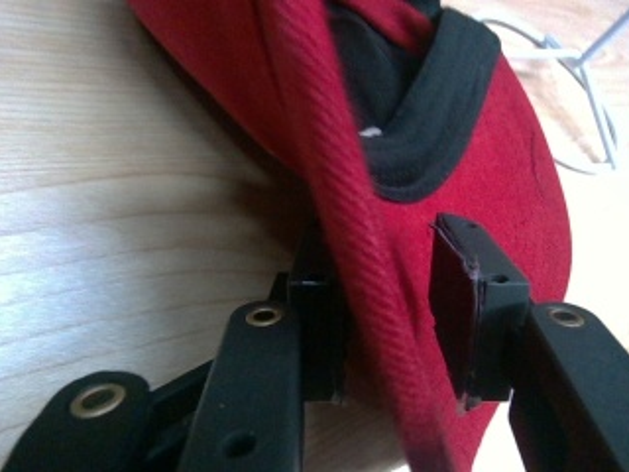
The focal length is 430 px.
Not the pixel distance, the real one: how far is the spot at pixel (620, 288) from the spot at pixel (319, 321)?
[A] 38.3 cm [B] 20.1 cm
B
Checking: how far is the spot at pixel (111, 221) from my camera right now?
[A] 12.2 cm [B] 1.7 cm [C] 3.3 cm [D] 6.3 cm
A
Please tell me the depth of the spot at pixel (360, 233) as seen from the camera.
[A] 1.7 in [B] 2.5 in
B
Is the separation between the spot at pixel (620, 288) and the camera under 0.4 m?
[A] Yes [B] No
A
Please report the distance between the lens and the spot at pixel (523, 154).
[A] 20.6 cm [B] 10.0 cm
A
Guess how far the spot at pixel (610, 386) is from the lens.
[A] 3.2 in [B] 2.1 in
B
